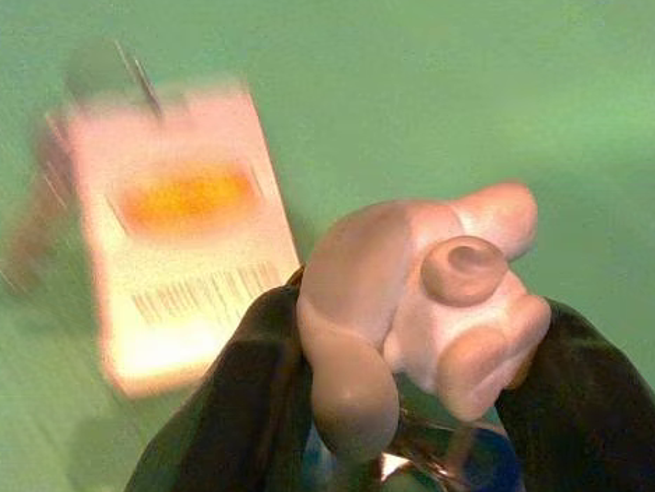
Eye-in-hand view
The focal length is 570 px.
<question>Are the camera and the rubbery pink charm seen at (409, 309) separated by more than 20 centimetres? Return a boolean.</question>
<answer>False</answer>
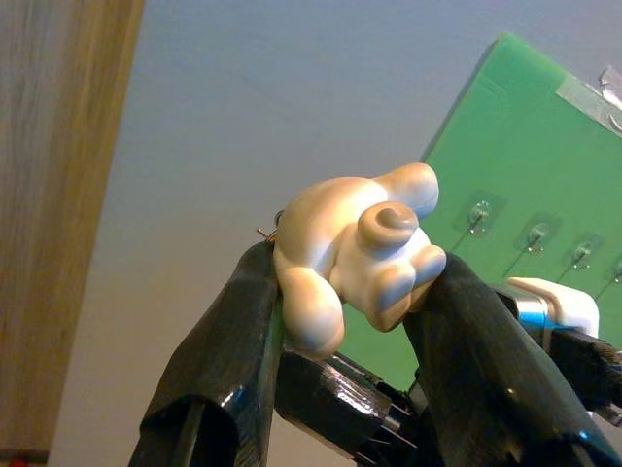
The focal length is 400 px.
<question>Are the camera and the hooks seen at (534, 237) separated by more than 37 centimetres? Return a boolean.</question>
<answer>True</answer>
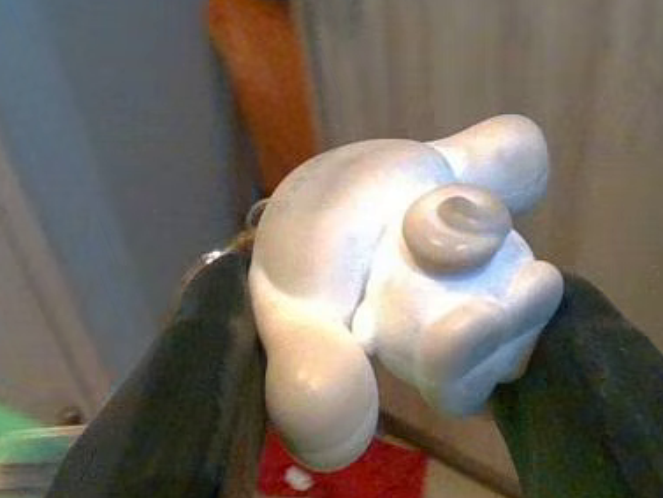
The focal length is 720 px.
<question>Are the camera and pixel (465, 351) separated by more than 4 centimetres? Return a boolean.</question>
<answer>True</answer>
